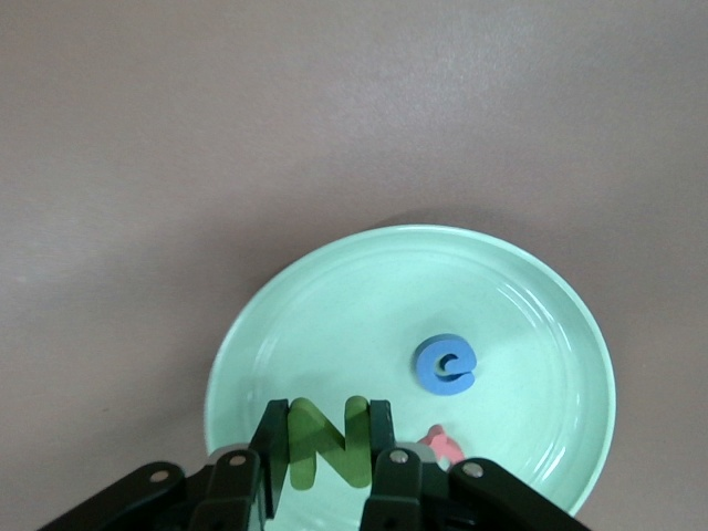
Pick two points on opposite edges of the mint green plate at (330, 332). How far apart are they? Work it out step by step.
Real size ≈ 17.9 cm
Edges: (235, 322), (613, 387)
Apparent size = sqrt((613 - 235)^2 + (387 - 322)^2) = 384 px
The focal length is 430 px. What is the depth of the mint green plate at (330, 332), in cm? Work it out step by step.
Distance = focal length * real size / apparent size = 430 * 17.9 / 384 = 20.0 cm
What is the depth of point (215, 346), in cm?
22.3
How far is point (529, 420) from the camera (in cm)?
22.9
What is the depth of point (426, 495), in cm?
10.7
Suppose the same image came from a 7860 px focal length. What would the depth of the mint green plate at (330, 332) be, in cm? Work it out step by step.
Distance = focal length * real size / apparent size = 7860 * 17.9 / 384 = 366.4 cm
